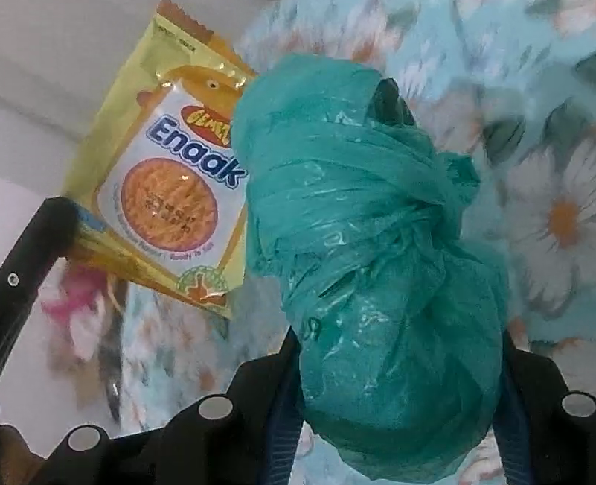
distance camera the bag at x=376, y=238
(in centimeters) Leave out the unit. It may not be in the frame, in which case answer NOT_FOUND.
9.0
